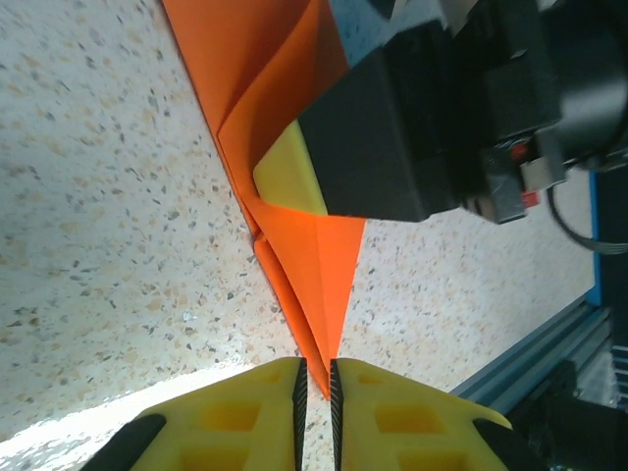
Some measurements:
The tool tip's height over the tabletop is 70 mm.
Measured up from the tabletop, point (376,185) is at 56 mm.
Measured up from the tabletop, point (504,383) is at 0 mm.
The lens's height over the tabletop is 140 mm.
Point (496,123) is 97 mm above the tabletop.
